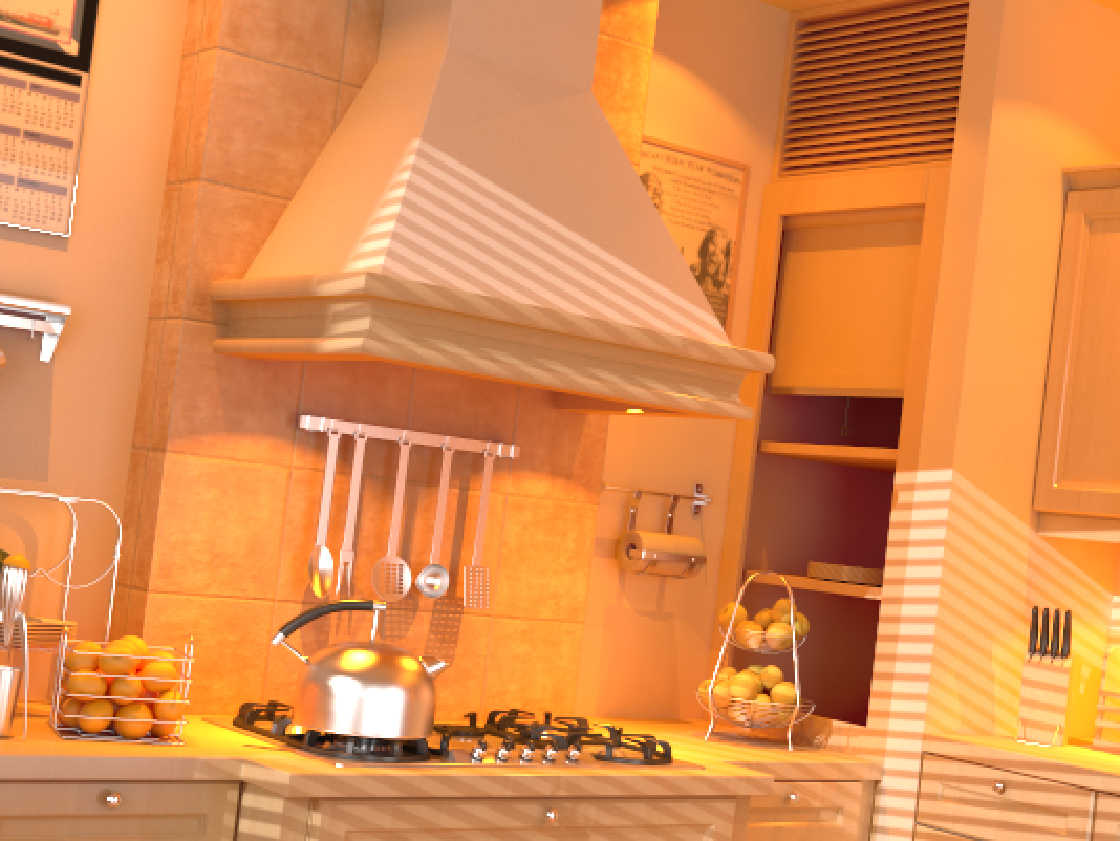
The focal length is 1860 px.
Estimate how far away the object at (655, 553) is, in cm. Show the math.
Opposite edges: (616, 551), (706, 558)
Real span ≈ 20.5 cm
Span in the image = √((706 - 616)² + (558 - 551)²) = 90 px
Distance = focal length · real span / span in the image = 1860 · 20.5 / 90 = 423.7 cm
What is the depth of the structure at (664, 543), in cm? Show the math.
Opposite edges: (615, 549), (704, 549)
Real span ≈ 20.3 cm
Span in the image = 704 - 615 = 89 px
Distance = focal length · real span / span in the image = 1860 · 20.3 / 89 = 424.2 cm
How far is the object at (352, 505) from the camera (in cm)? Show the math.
Opposite edges: (359, 434), (343, 598)
Real span ≈ 31.6 cm
Span in the image = √((359 - 343)² + (598 - 434)²) = 165 px
Distance = focal length · real span / span in the image = 1860 · 31.6 / 165 = 356.2 cm
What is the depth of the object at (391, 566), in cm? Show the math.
Opposite edges: (401, 441), (403, 597)
Real span ≈ 30.6 cm
Span in the image = √((403 - 401)² + (597 - 441)²) = 156 px
Distance = focal length · real span / span in the image = 1860 · 30.6 / 156 = 364.8 cm
